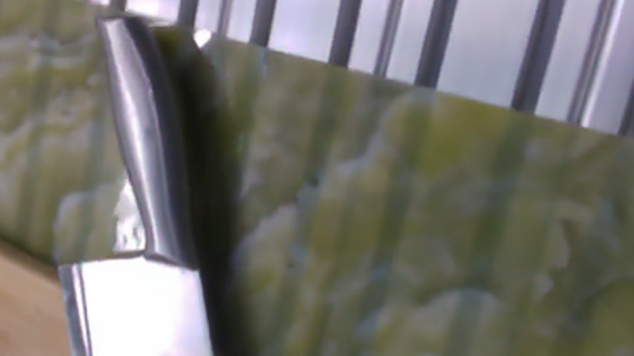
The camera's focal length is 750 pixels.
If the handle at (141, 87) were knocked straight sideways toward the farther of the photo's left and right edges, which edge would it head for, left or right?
right

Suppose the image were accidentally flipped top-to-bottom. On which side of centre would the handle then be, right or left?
left

